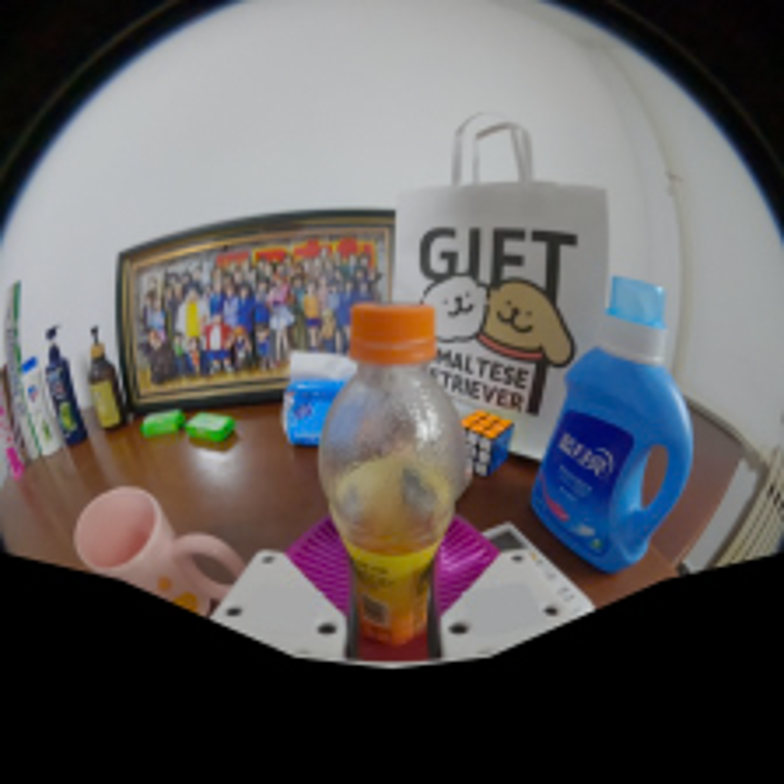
Could a parallel gripper set to 4 centimetres close around the orange cap at 393,334?
yes
Identify the one closer to the camera: the blue detergent jug at 617,439 or the orange cap at 393,334.
the orange cap
In this picture, how far from the camera is the white gift bag at 498,281?
about 34 centimetres
